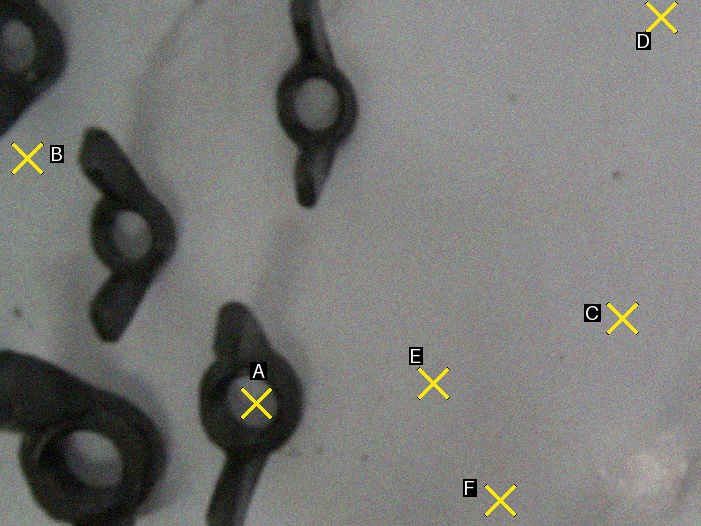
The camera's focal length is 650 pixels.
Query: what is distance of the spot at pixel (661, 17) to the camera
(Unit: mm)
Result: 97
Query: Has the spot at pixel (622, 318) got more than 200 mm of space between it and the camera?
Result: no
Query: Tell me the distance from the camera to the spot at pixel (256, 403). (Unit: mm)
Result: 114
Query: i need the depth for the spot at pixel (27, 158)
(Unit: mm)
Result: 117
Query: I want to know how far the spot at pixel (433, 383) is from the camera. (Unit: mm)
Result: 109
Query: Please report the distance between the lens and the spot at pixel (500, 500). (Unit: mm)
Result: 109
